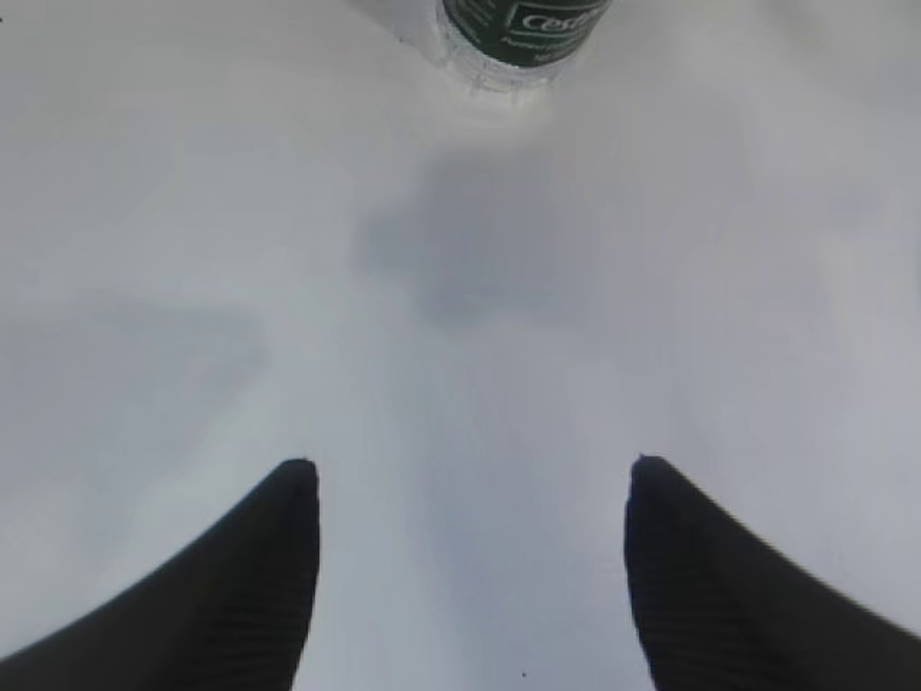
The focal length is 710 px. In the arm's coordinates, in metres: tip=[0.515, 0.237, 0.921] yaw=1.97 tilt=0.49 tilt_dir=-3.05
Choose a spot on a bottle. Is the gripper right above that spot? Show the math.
Bottle: at (507, 43)
Where the gripper would land: (411, 449)
Offset right in the image ≈ 0.022 m
Offset up in the image ≈ 0.122 m
Image right, in the arm's axes = (cos(yaw), sin(yaw)) = (cos(1.97), sin(1.97)) = (-0.389, 0.921)
Image up, in the arm's axes = (-sin(yaw), cos(yaw)) = (-0.921, -0.389)
Move = offset right × image right + offset up × image up = 0.022 × (-0.389, 0.921) + 0.122 × (-0.921, -0.389) = (-0.121, -0.027) m
Target = tip + move = (0.515, 0.237) + (-0.121, -0.027) = (0.394, 0.210) m
Length of the move = √((-0.121)² + (-0.027)²) = 0.124 m
Lined up (within 0.02 m)? 0.124 ≥ 0.02, so no
